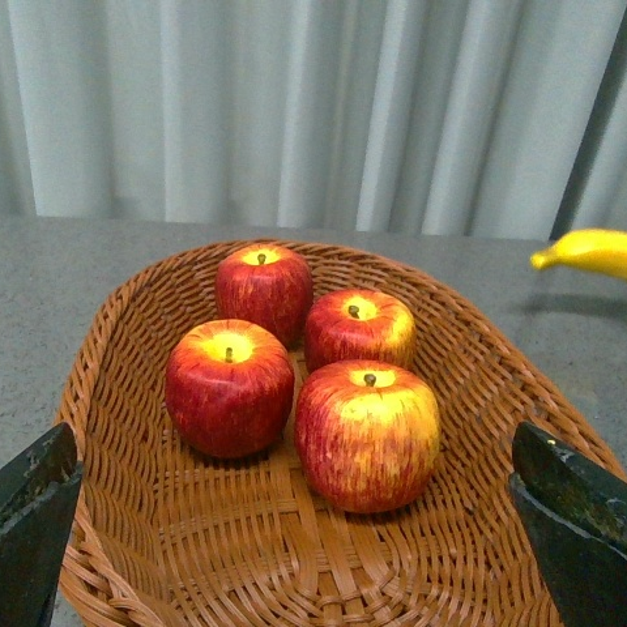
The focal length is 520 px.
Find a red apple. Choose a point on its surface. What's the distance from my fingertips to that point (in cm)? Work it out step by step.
Where the fingertips would meet: pixel (284, 431), depth ≈ 10.2 cm
Red apple: pixel (350, 323), depth ≈ 30.5 cm
Ahead = object depth - fingertip depth = 30.5 - 10.2 = 20.3 cm
Right of the fingertips ≈ 5.7 cm
Down from the fingertips ≈ -2.0 cm
Distance = √(ahead² + right² + down²) = √(20.3² + 5.7² + (-2.0)²) = 21.2 cm
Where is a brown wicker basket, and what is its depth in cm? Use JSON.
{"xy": [184, 538], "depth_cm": 24.1}
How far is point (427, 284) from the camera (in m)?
0.37
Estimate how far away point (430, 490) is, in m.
0.27
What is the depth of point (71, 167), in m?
0.64
